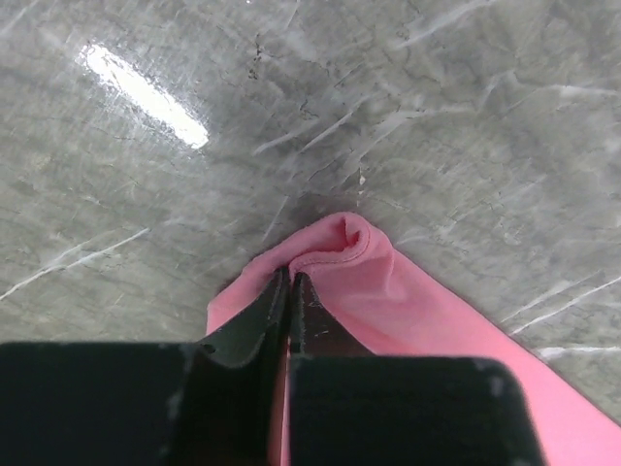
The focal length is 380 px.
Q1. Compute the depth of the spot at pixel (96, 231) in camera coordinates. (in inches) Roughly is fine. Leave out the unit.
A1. 5

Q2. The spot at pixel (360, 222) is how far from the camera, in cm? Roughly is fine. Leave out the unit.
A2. 14

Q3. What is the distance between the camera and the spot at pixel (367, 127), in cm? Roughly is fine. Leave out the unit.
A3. 13

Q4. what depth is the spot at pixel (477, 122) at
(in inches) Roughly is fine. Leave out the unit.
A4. 5

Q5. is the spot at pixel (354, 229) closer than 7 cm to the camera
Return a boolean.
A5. false

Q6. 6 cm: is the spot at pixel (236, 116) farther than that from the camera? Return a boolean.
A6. true

